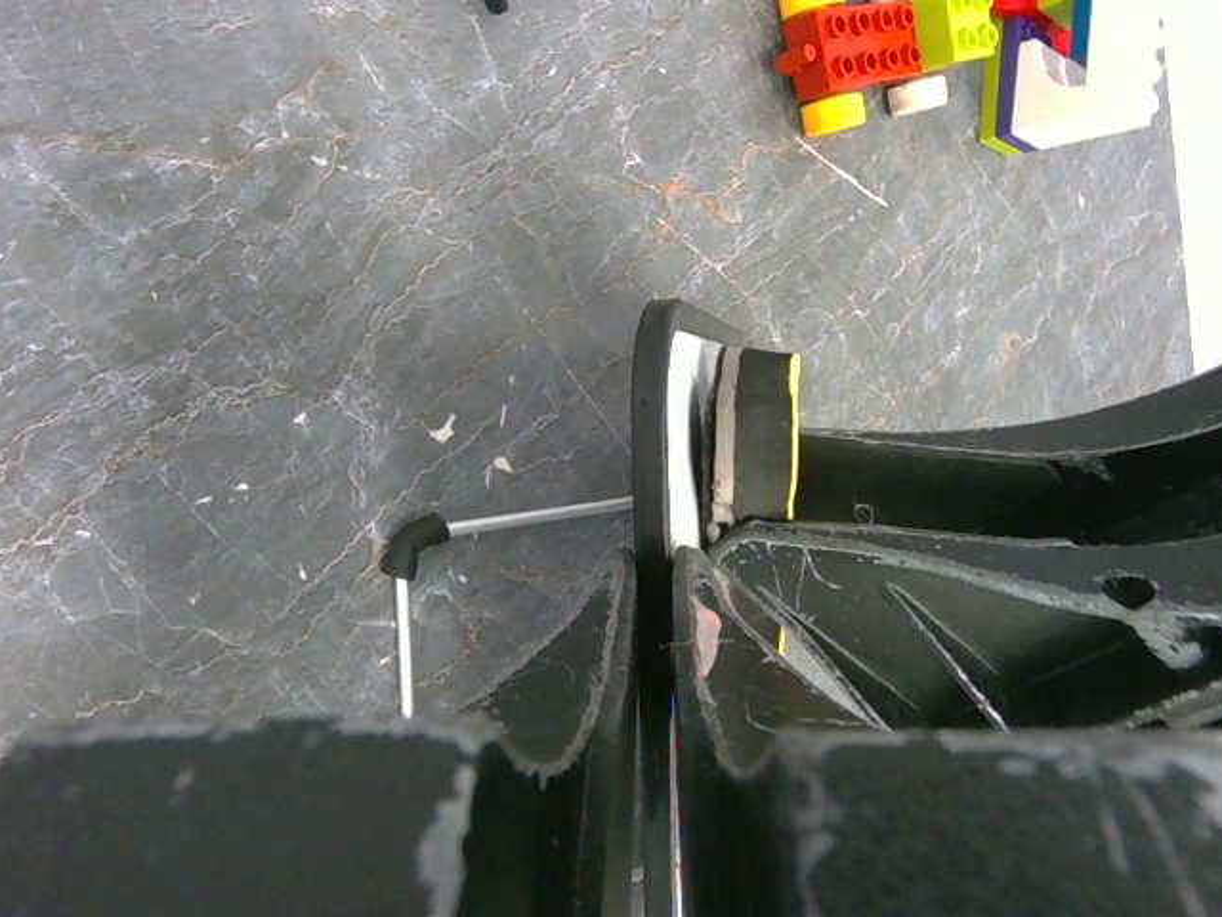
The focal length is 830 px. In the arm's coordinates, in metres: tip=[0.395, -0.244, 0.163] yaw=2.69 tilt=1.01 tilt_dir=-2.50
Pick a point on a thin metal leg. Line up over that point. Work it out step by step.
Thin metal leg: pixel (401, 583)
Where the gripper would land: (388, 505)
Gap right in the image: about 0.005 m
Gap up in the image: about -0.026 m
Image right, in the arm's axes = (cos(yaw), sin(yaw)) = (cos(2.69), sin(2.69)) = (-0.900, 0.436)
Image up, in the arm's axes = (-sin(yaw), cos(yaw)) = (-0.436, -0.900)
Move = gap right * image right + gap up * image up = 0.005 * (-0.900, 0.436) + (-0.026) * (-0.436, -0.900) = (0.007, 0.026) m
New position = tip + move = (0.395, -0.244) + (0.007, 0.026) = (0.402, -0.218) m
Length of the move = sqrt(0.007^2 + 0.026^2) = 0.027 m
Already lined up (within 0.02 m)? 0.027 >= 0.02, so no
